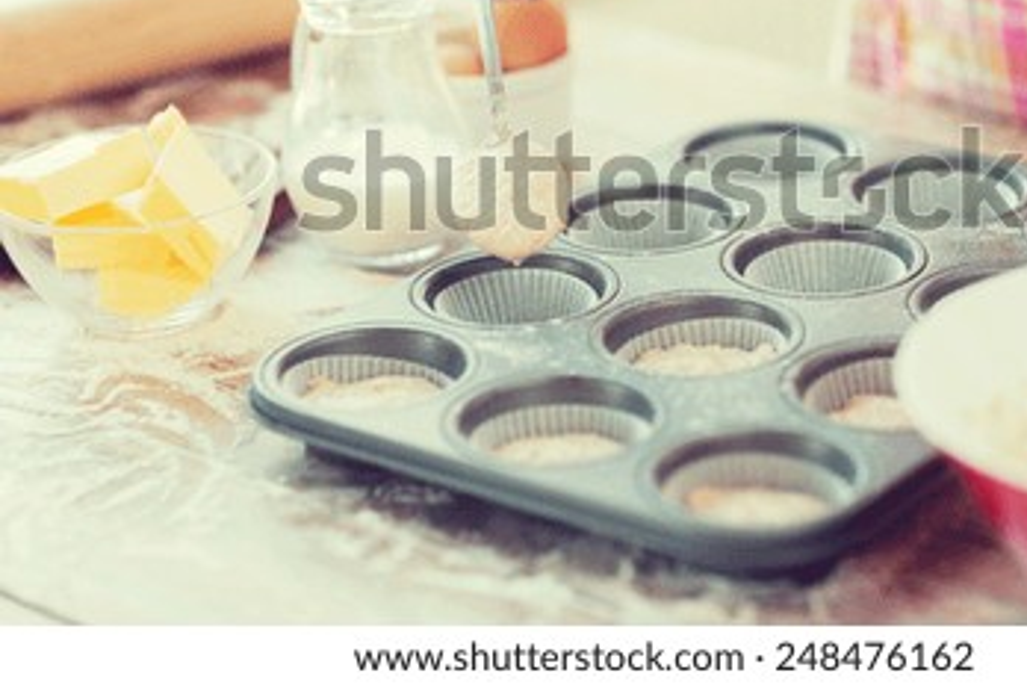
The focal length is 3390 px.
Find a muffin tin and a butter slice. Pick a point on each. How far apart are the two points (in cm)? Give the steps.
Muffin tin: pixel (703, 281), depth: about 128.1 cm
Butter slice: pixel (190, 199), depth: about 131.3 cm
Offset across the image: about 20.1 cm
Depth offset = 131.3 - 128.1 = 3.2 cm
Straight-line distance = sqrt(offset across the image^2 + depth offset^2) = sqrt(20.1^2 + 3.2^2) = 20.4 cm
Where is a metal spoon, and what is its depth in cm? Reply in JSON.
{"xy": [485, 28], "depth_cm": 139.2}
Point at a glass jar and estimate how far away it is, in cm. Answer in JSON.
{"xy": [370, 119], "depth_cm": 141.1}
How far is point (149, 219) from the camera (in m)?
1.308
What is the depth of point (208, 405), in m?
1.274
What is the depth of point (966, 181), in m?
1.390
